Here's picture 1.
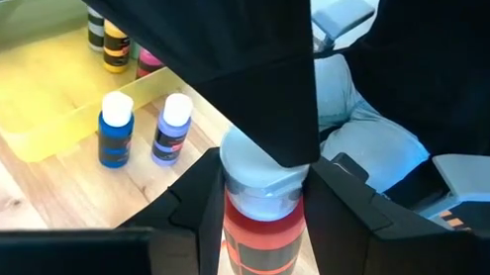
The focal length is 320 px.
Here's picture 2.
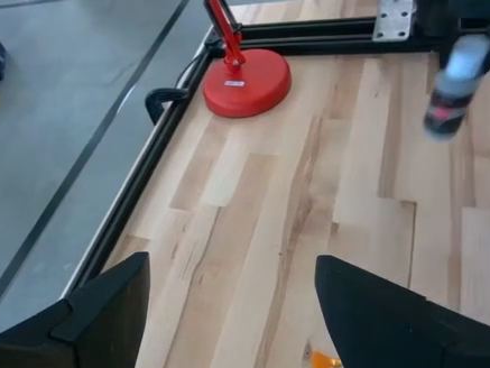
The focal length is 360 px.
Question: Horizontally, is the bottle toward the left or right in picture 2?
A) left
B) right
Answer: B

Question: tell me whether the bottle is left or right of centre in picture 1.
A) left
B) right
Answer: A

